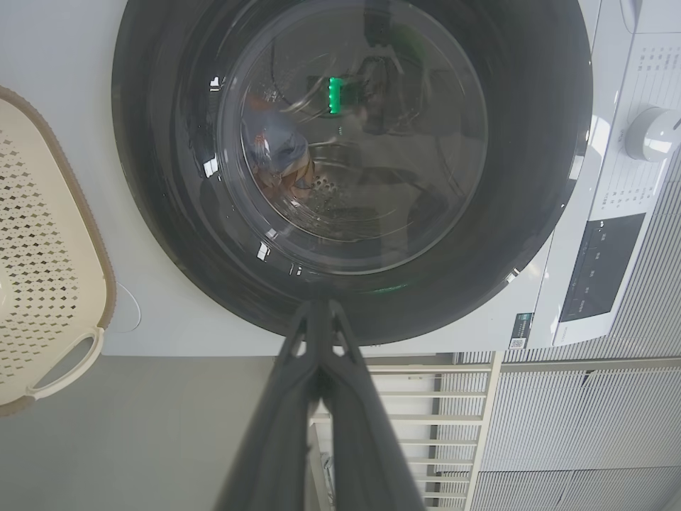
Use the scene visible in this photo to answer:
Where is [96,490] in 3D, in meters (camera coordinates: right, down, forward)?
(-0.413, 0.399, 0.539)

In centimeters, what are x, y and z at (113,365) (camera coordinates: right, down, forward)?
(-42.2, 20.6, 61.7)

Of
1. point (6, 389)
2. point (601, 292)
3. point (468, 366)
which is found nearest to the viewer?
point (6, 389)

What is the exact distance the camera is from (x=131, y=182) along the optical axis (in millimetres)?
382

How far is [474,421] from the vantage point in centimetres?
185.9

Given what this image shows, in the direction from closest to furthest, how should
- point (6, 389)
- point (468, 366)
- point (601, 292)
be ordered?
1. point (6, 389)
2. point (601, 292)
3. point (468, 366)

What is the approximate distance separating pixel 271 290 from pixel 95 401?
1.338ft

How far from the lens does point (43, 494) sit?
1.459ft

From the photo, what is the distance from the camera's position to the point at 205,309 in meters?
0.503

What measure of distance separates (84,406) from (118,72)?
20.44 inches

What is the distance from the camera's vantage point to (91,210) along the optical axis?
0.439 metres

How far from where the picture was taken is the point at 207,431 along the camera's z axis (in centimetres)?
93.7

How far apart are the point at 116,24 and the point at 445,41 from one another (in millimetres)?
333

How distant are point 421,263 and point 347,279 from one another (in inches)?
3.72

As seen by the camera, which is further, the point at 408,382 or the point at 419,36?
the point at 408,382

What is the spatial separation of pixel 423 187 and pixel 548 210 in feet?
0.450

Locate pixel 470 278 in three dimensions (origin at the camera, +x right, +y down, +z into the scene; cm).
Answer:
(15.7, 2.9, 41.8)

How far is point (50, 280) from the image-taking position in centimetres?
44.1

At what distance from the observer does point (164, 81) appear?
342 millimetres

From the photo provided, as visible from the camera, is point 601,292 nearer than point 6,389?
No

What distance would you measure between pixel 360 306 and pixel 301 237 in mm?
123

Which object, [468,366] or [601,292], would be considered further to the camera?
[468,366]

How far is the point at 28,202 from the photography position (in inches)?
15.88
